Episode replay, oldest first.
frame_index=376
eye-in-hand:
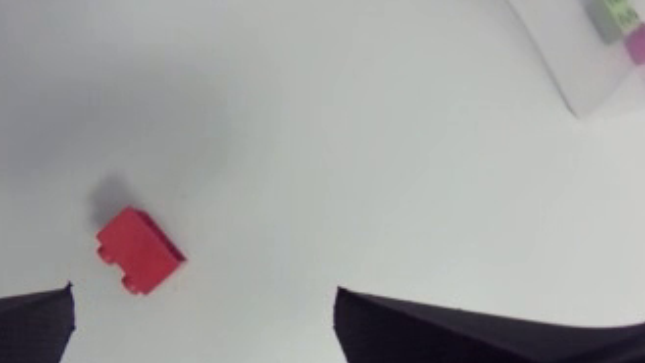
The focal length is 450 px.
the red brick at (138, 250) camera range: 16 cm
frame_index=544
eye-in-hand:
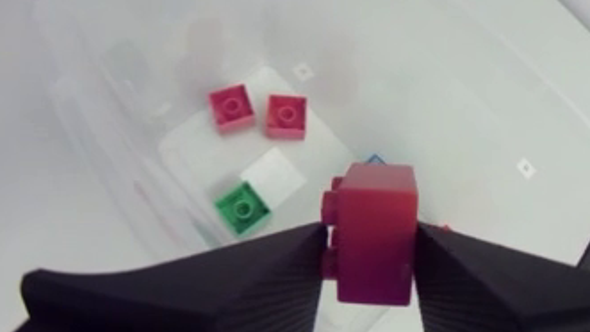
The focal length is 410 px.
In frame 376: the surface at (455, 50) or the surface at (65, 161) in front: the surface at (65, 161)
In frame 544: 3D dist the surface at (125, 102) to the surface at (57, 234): 13 cm
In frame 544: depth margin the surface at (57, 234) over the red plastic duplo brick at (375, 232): 20 cm
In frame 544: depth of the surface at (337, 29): 26 cm
